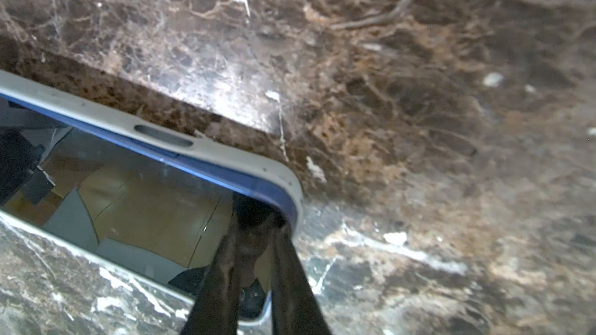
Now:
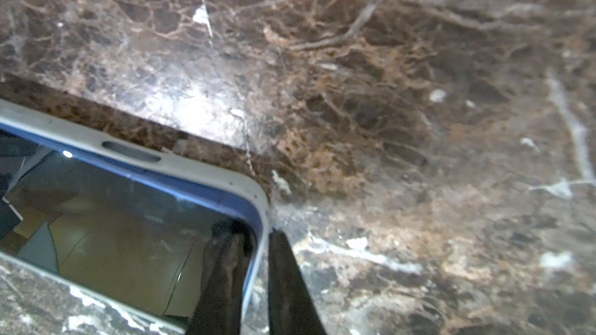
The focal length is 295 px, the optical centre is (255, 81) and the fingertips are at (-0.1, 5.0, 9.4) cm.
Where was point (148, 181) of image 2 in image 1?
[180, 165]
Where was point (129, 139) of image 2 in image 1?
[162, 122]
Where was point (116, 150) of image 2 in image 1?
[149, 134]
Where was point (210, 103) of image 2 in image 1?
[244, 85]
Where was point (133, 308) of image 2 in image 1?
[164, 287]
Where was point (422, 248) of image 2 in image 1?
[468, 246]
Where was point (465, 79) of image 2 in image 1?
[526, 61]
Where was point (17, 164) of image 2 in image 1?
[49, 135]
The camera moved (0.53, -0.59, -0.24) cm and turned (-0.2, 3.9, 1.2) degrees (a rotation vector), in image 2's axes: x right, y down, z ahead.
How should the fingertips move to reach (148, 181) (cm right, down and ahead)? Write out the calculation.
Same point in image 1: (180, 165)
Lens distortion: small, but non-square pixels can throw off triangulation
Estimated depth ~ 9.8 cm
Right of the camera ~ -3.6 cm
Down from the camera ~ 3.1 cm
From the fingertips = (right, down, depth) - fingertips = (-3.6, 3.1, 9.8) - (-0.1, 5.0, 9.4) = (-3.5, -1.9, 0.4) cm
Between the fingers? maybe
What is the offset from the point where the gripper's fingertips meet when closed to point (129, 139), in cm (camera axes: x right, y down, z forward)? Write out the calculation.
Same point in image 1: (162, 122)
Lens distortion: small, but non-square pixels can throw off triangulation
Estimated depth ~ 11.2 cm
Right of the camera = (x - centre x) * depth / focal length = (129 - 255) * 11.2 / 295 = -4.8 cm
Down from the camera = (y - centre y) * depth / focal length = (139 - 81) * 11.2 / 295 = 2.2 cm
From the fingertips = (right, down, depth) - fingertips = (-4.8, 2.2, 11.2) - (-0.1, 5.0, 9.4) = (-4.7, -2.8, 1.8) cm
Between the fingers? no
